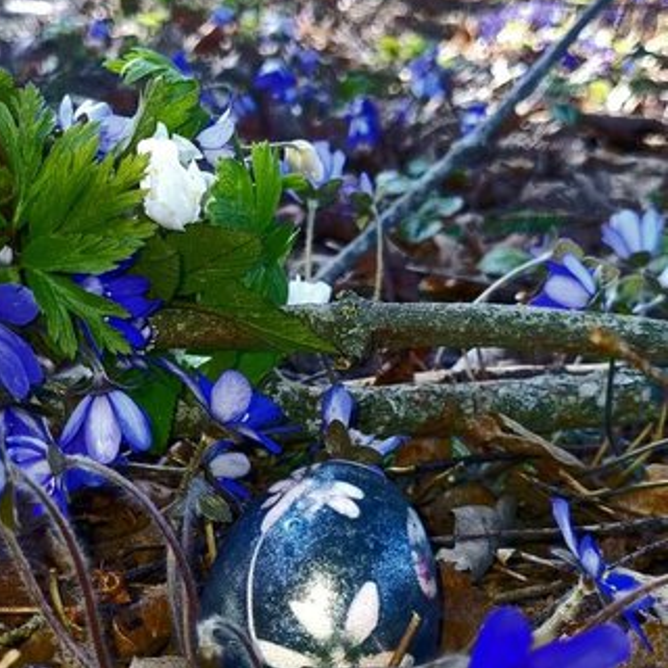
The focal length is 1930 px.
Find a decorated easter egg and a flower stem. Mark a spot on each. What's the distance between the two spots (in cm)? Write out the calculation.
Decorated easter egg: at (324, 579), depth: about 36.1 cm
Flower stem: at (74, 646), depth: about 33.6 cm
Offset across the image: about 4.5 cm
Depth offset = 36.1 - 33.6 = 2.5 cm
Distance = sqrt(offset across the image^2 + depth offset^2) = sqrt(4.5^2 + 2.5^2) = 5.1 cm
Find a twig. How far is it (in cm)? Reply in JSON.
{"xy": [483, 406], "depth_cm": 46.8}
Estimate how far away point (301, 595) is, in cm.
36.1
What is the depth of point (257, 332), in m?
0.407
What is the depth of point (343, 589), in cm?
36.1
